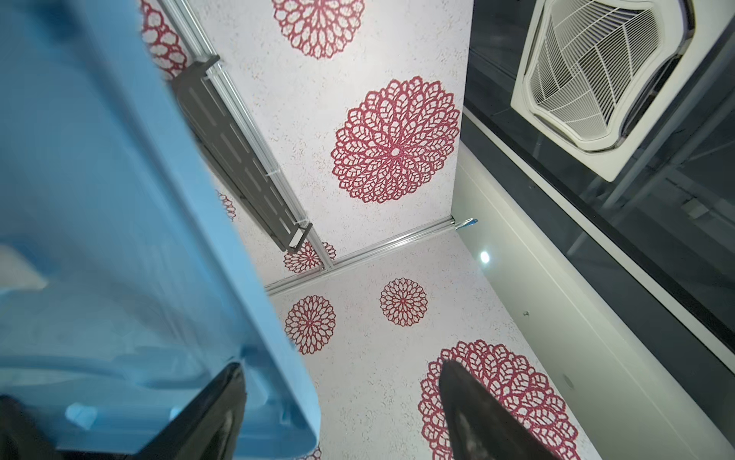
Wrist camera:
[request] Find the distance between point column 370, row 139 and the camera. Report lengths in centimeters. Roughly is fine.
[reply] About 67 centimeters
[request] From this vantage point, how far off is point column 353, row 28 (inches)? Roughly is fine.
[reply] About 19 inches
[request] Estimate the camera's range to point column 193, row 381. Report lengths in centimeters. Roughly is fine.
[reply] About 12 centimeters
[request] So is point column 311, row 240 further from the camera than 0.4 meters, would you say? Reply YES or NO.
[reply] YES
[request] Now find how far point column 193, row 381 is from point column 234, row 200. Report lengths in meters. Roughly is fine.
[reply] About 0.67 meters
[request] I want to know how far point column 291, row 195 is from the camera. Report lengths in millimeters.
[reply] About 718 millimeters
